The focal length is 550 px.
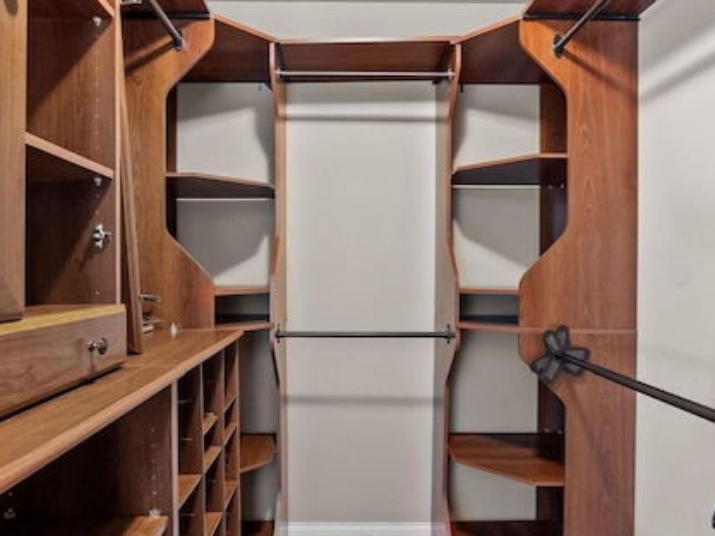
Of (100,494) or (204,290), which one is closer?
(100,494)

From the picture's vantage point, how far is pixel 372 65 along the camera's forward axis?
2271 millimetres

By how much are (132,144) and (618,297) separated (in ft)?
5.74

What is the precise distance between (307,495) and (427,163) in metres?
1.58

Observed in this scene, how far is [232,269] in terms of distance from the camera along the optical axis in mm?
2403

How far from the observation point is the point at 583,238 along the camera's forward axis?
6.13 ft

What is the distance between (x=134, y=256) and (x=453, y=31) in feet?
5.82

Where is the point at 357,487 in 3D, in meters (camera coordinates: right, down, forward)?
(0.00, 0.98, 2.45)

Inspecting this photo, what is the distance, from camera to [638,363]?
73.3 inches

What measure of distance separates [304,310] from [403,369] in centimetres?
52

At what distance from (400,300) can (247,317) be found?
67 centimetres

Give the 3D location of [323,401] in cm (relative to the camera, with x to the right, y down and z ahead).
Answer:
(-16, 60, 245)

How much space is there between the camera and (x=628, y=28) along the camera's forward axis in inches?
74.1

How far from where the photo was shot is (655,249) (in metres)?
1.77

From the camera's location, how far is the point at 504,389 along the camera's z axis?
242 centimetres

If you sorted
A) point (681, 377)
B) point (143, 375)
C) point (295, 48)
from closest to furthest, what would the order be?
point (143, 375)
point (681, 377)
point (295, 48)

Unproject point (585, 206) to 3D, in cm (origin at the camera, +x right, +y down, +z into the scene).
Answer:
(77, -21, 187)

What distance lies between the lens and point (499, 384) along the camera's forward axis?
242 cm

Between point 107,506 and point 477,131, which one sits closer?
point 107,506

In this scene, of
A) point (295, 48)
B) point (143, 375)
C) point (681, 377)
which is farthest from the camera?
point (295, 48)

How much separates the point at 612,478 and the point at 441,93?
1631mm

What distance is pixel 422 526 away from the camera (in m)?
2.45

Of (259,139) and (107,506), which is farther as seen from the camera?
(259,139)
